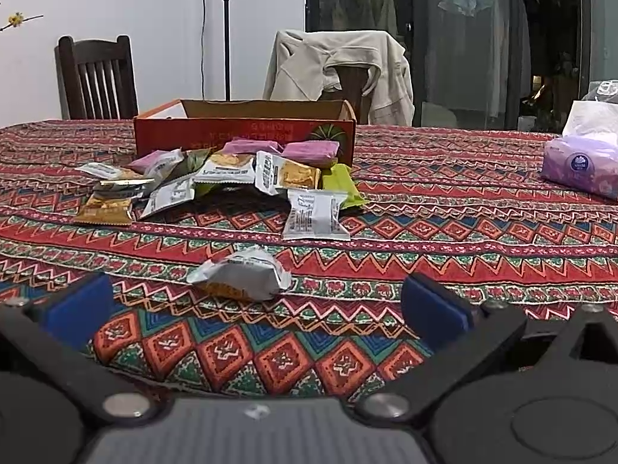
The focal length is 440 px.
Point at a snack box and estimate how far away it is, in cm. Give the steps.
Location: (186, 124)
Edge pixels: (133, 124), (354, 133)
Span in pixels = √((354 - 133)² + (133 - 124)²) = 221 px
Physical span ≈ 32.7 cm
Depth = focal length · physical span / span in pixels = 440 · 32.7 / 221 = 65.1 cm
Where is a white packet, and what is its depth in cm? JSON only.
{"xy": [315, 210], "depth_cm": 43.0}
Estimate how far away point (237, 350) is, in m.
0.25
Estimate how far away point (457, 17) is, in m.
2.37
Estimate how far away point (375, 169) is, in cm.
61.7
